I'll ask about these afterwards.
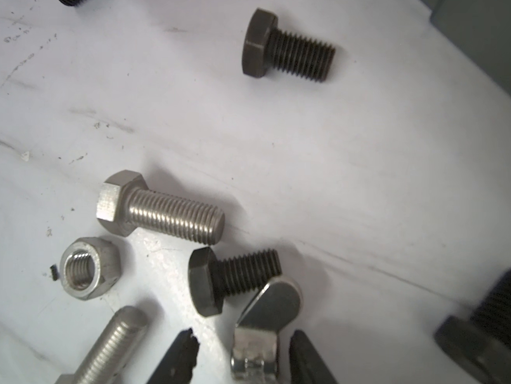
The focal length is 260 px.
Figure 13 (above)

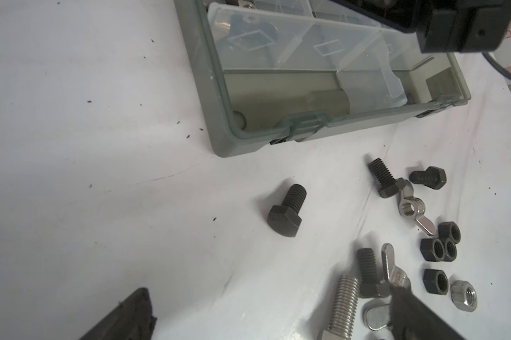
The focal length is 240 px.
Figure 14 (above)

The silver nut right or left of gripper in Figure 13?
left
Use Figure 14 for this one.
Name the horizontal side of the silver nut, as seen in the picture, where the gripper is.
left
